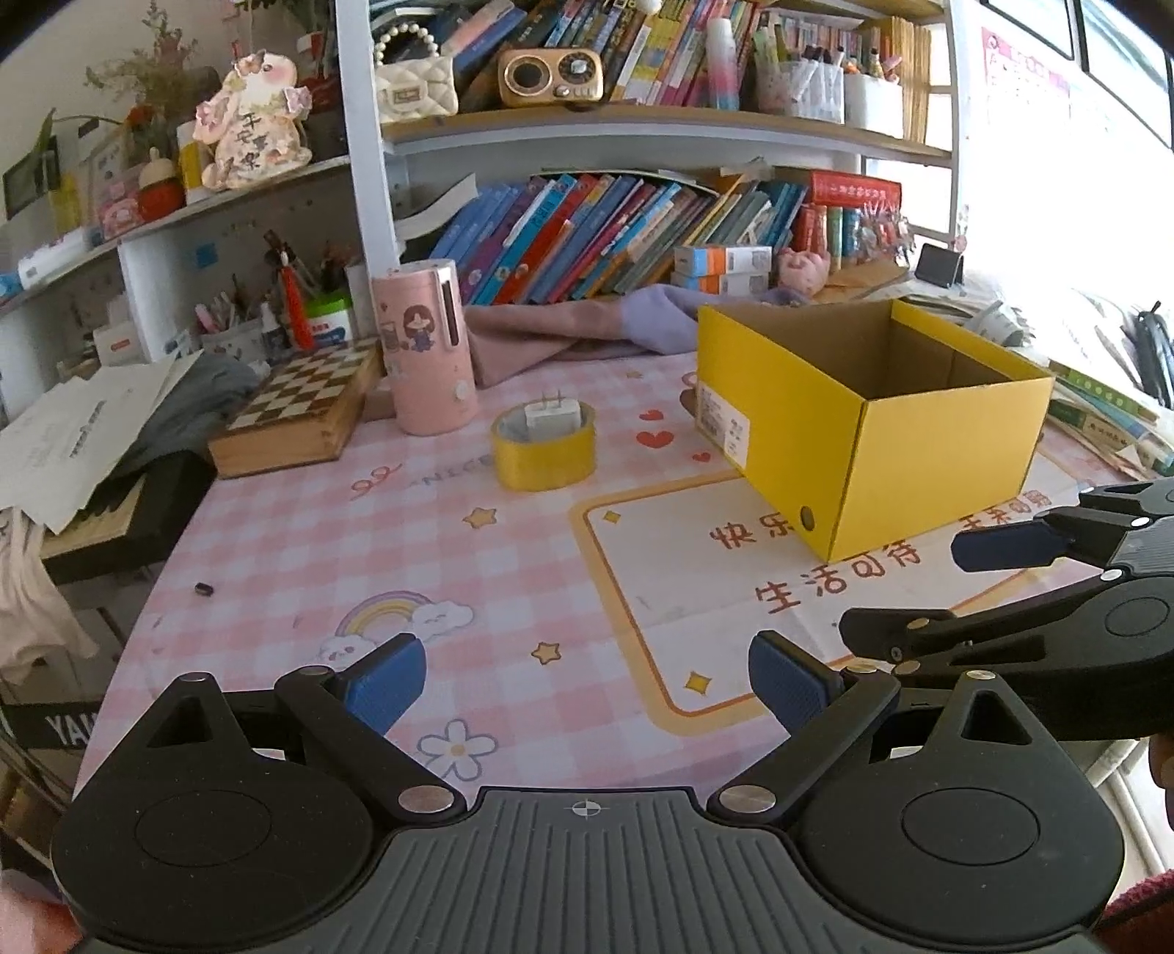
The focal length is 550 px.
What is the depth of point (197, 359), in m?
0.542
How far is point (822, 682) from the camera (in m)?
0.096
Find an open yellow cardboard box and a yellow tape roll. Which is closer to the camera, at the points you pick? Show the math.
Open yellow cardboard box: at (793, 426), depth ≈ 34.8 cm
Yellow tape roll: at (545, 456), depth ≈ 41.8 cm
Compare the depths: 34.8 < 41.8
Closer to the camera: open yellow cardboard box
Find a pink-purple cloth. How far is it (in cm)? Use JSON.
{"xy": [566, 331], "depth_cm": 64.3}
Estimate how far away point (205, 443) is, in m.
0.492
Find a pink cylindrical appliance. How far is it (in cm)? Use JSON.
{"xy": [424, 351], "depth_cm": 47.8}
